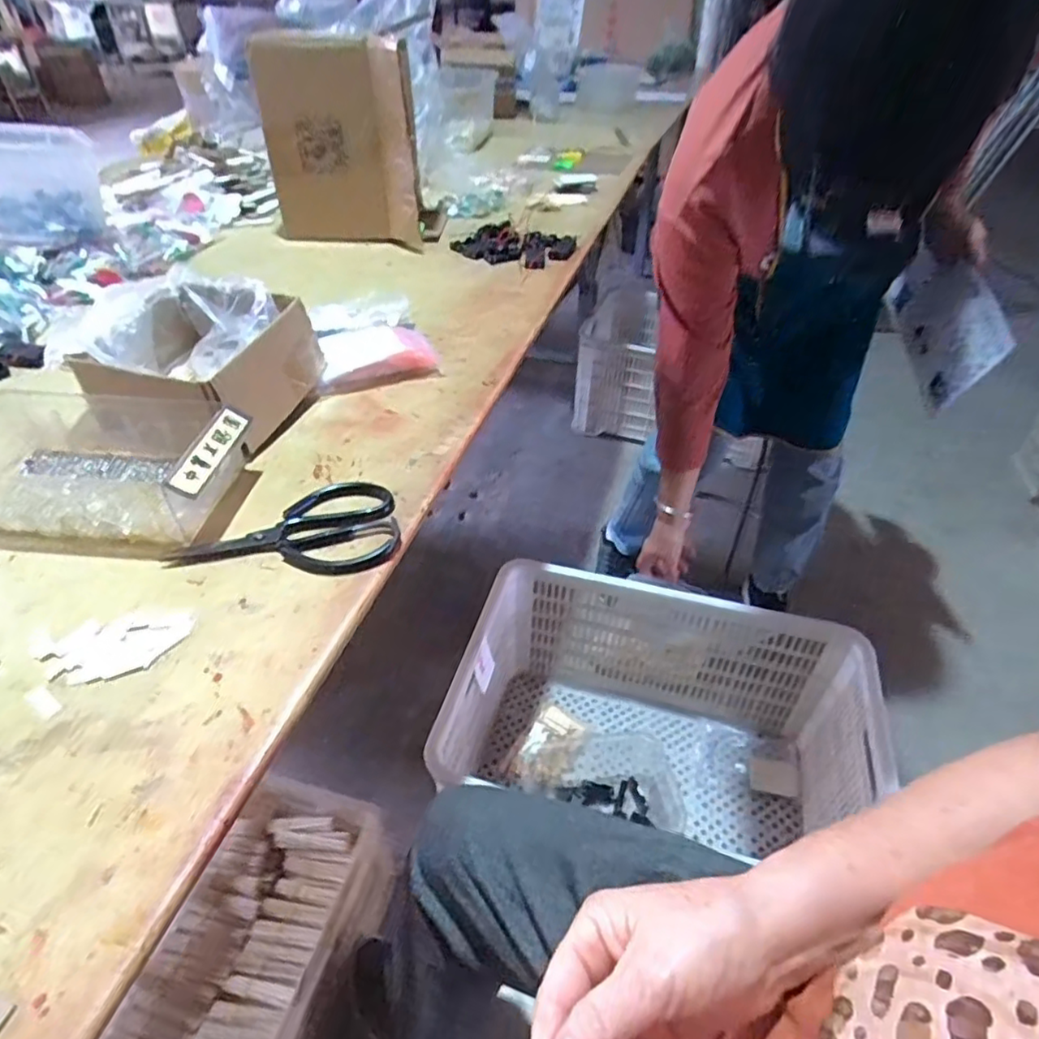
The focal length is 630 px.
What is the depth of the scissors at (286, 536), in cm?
54.3
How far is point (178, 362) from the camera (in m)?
0.609
